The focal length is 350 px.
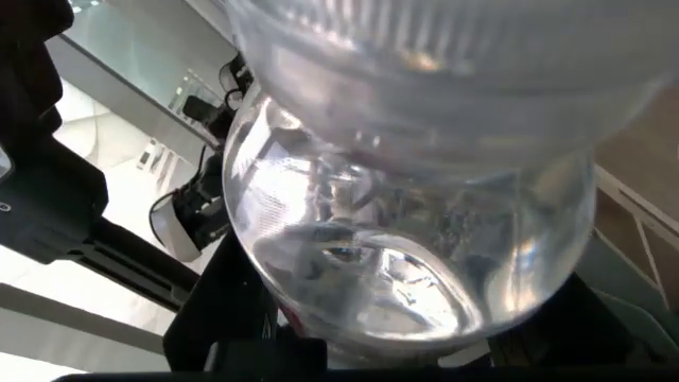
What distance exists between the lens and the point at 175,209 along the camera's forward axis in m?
0.591

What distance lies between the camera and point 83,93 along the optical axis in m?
1.634

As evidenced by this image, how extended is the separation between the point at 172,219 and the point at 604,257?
1264 millimetres

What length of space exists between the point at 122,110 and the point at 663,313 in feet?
7.474

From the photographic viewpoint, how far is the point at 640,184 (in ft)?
1.655

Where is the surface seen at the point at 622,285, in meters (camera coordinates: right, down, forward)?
(0.851, 0.292, 1.036)

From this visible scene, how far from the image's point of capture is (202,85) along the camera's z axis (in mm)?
2400

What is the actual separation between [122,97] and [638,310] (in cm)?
225.1

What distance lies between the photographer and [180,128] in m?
1.915

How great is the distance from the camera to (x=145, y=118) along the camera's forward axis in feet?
5.940

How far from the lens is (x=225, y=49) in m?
2.565

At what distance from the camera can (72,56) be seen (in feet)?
5.210

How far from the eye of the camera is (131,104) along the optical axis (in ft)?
5.784

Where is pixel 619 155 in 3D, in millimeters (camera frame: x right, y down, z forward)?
(444, -55, 547)

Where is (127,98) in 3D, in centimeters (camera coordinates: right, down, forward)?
(-109.0, -46.9, 174.9)

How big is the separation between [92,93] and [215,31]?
1146mm
